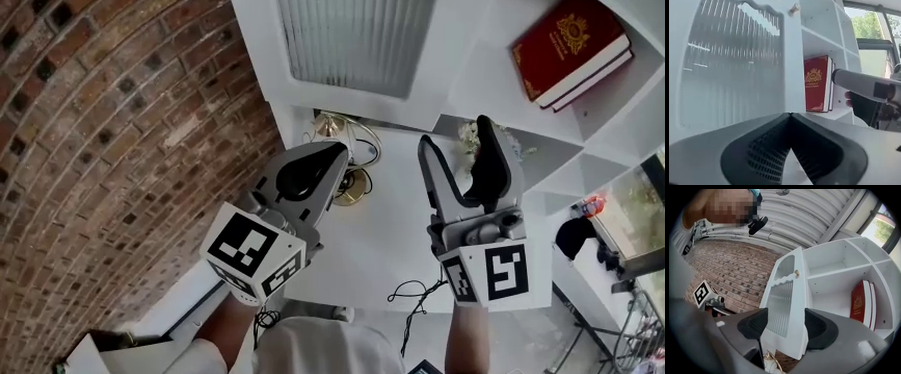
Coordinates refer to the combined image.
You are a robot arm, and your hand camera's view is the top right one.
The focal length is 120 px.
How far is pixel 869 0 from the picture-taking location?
1221mm

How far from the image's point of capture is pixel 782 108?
24.9cm

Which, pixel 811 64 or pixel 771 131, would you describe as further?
pixel 811 64

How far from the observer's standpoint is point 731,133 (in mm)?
83

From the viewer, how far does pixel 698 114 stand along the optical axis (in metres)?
0.176

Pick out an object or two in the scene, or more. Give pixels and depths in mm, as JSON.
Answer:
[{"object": "door", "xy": [731, 61], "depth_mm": 204}]

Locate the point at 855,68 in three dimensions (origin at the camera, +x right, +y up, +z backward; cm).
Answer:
(48.9, 13.9, -74.7)

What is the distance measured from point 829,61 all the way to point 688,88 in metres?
0.556

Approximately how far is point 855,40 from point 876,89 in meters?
0.805

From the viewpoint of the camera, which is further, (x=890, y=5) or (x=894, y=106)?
(x=890, y=5)

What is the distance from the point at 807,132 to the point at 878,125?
150 millimetres

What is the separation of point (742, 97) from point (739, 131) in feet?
0.461

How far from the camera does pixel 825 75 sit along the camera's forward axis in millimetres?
542

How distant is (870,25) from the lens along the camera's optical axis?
1393mm

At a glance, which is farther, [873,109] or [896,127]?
[873,109]

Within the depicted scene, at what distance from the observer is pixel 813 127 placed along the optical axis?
88mm

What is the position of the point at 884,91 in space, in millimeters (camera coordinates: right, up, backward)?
(136, -7, -141)

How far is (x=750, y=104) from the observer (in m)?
0.225
